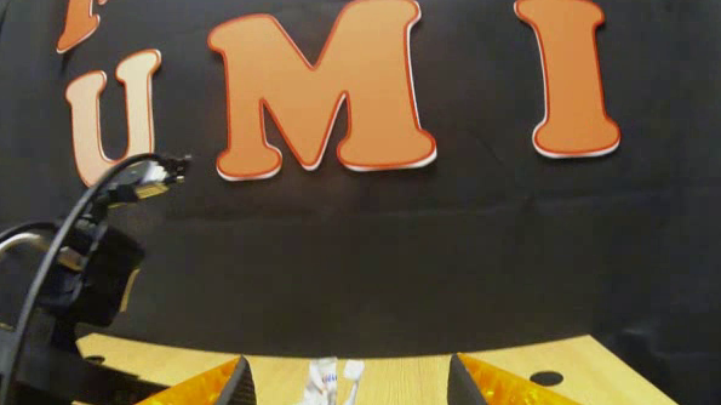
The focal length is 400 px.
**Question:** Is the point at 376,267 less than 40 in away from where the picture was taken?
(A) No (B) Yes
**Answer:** B

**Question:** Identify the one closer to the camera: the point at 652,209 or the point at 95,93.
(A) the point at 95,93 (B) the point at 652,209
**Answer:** B

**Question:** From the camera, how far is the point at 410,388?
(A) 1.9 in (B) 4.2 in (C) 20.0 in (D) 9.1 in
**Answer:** C

